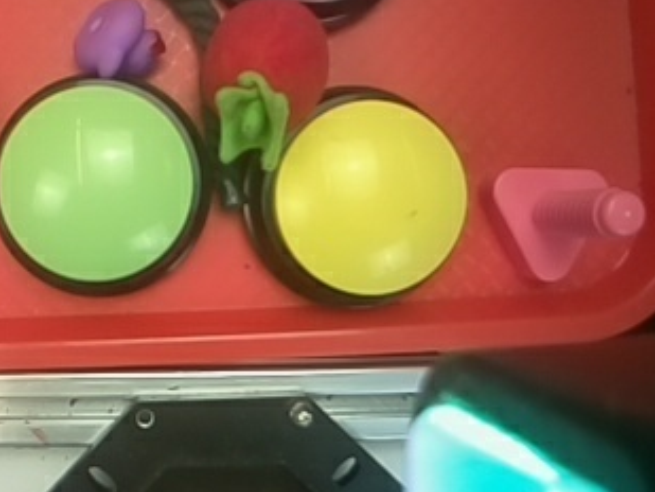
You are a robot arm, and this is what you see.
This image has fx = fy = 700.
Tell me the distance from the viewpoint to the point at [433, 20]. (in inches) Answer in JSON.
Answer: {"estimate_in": 11.8}
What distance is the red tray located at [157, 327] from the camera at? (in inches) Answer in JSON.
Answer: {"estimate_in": 10.7}
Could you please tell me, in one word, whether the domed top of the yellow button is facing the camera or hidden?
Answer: Facing
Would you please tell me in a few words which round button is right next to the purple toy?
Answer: The green button
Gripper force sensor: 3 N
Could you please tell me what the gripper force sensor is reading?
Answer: It reads 3 N
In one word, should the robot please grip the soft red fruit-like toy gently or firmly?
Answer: Gently
